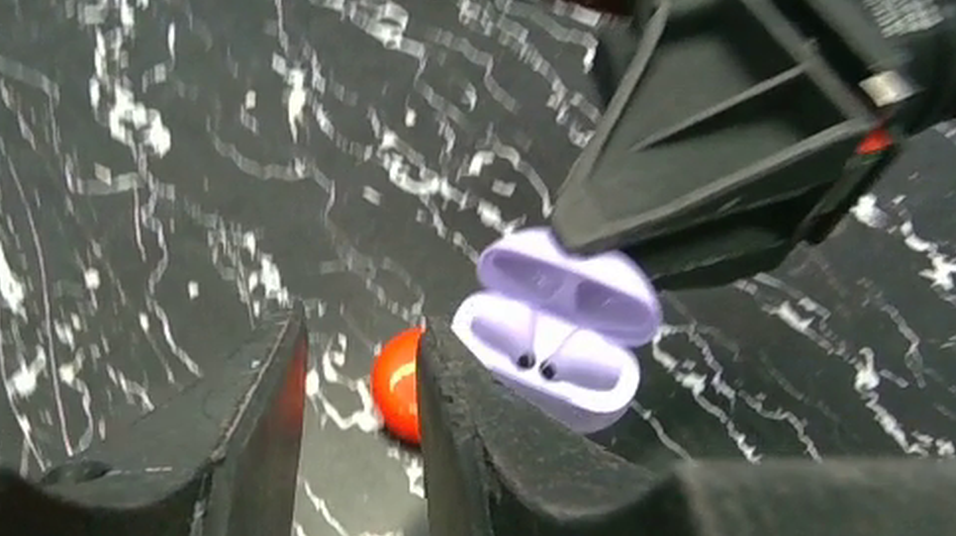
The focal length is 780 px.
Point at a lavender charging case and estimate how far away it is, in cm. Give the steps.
Location: (555, 323)
Edge pixels: (480, 291), (636, 359)
Apparent span = √((636 − 480)² + (359 − 291)²) = 170 px
Physical span ≈ 4.2 cm
Distance = focal length × physical span ÷ apparent span = 780 × 4.2 ÷ 170 = 19.3 cm
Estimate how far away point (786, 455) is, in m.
0.327
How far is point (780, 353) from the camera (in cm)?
35.6
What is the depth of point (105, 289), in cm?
36.5
